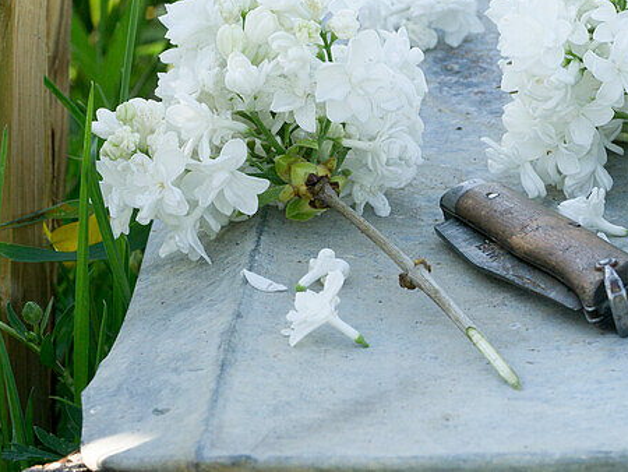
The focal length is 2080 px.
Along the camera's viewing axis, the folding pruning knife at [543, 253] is 84.1 centimeters out.
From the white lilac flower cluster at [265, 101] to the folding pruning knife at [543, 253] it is 13.7 centimeters.
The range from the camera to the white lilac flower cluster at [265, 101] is 87.7 centimeters.
